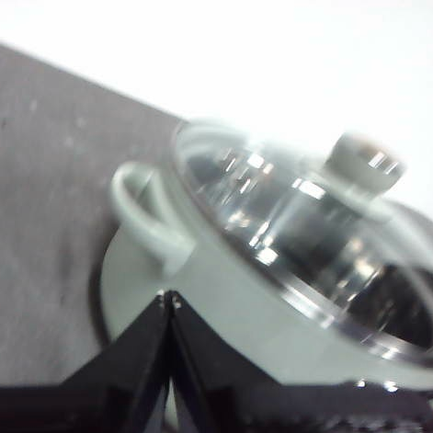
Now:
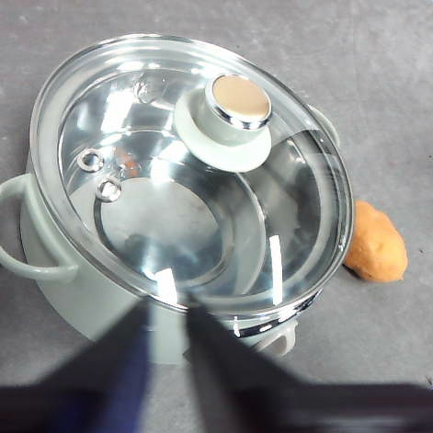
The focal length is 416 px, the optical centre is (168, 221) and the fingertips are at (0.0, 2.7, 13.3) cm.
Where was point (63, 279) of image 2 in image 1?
[171, 258]
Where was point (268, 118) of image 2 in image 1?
[396, 167]
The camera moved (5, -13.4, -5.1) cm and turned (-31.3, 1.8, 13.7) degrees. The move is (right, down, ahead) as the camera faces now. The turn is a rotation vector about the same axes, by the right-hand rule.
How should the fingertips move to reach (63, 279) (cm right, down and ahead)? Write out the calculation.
In image 1: (171, 258)
Lens distortion: small
Without the rotation = (171, 258) rotated by (31.3, -1.8, -13.7) degrees = (137, 18)
Disparity in y = 18 - 279 = -261 px
Pixels from centre = 18 - 221 = -203 px
Depth = (focal length · move down - pixels from centre · move ahead) / disparity = (416 · (-13.4) - (-203) · (-5.1)) / (-261) = (-5574.4 - 1035.3) / (-261) = -6609.7 / (-261) = 25.3 cm
Right of the camera = (x - centre x) · depth / focal length = (63 - 168) · 25.3 / 416 = -6.4 cm
Down from the camera = (y - centre y) · depth / focal length = (279 - 221) · 25.3 / 416 = 3.5 cm
Offset = (right, down, depth) - fingertips = (-6.4, 3.5, 25.3) - (0.0, 2.7, 13.3) = (-6.4, 0.8, 12.0) cm
Between the fingers? no
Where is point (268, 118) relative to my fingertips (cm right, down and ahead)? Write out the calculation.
In image 1: (396, 167)
Lens distortion: small
Without the rotation = (396, 167) rotated by (31.3, -1.8, -13.7) degrees = (391, -183)
Disparity in y = -183 - 118 = -301 px
Pixels from centre = -183 - 221 = -404 px
Depth = (focal length · move down - pixels from centre · move ahead) / disparity = (416 · (-13.4) - (-404) · (-5.1)) / (-301) = (-5574.4 - 2060.4) / (-301) = -7634.8 / (-301) = 25.4 cm
Right of the camera = (x - centre x) · depth / focal length = (268 - 168) · 25.4 / 416 = 6.1 cm
Down from the camera = (y - centre y) · depth / focal length = (118 - 221) · 25.4 / 416 = -6.3 cm
Offset = (right, down, depth) - fingertips = (6.1, -6.3, 25.4) - (0.0, 2.7, 13.3) = (6.1, -9.0, 12.1) cm
Between the fingers? no
